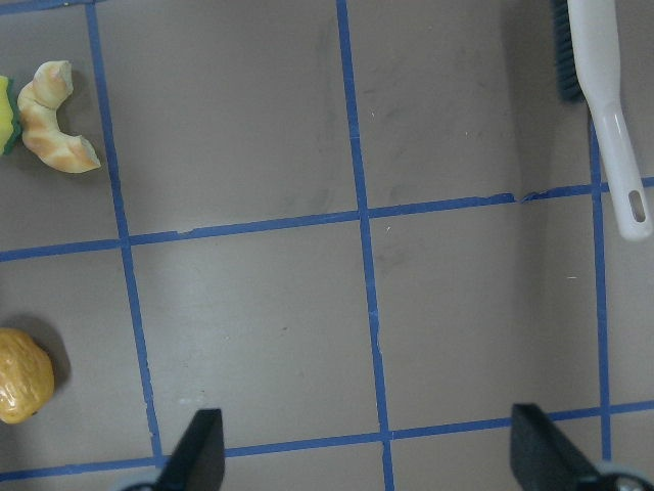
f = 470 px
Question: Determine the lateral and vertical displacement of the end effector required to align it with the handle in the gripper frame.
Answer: Right: 24.0 cm, up: 8.5 cm

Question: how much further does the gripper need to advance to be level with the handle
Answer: Roughly 25.7 cm

